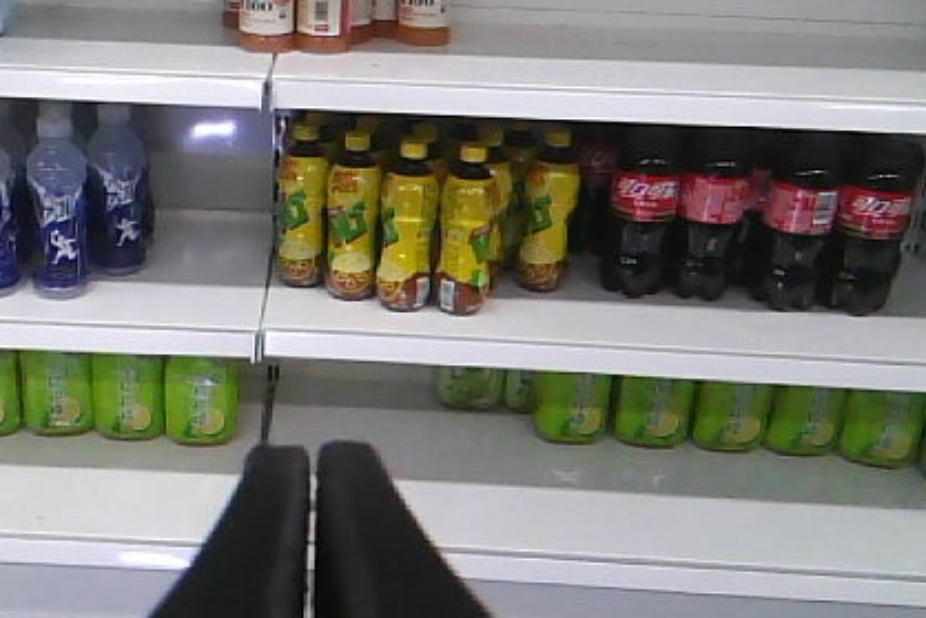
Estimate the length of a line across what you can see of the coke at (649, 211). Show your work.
Physical size ≈ 7.3 cm
Edges: (612, 205), (673, 215)
Size in pixels = √((673 − 612)² + (215 − 205)²) = 62 px
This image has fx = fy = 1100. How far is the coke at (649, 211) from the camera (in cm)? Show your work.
Depth = focal length × physical size / size in pixels = 1100 × 7.3 / 62 = 129.5 cm
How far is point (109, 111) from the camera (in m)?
1.352
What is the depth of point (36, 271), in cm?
132.4
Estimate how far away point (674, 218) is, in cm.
135.0
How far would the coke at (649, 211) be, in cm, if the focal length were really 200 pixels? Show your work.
Depth = focal length × physical size / size in pixels = 200 × 7.3 / 62 = 23.5 cm
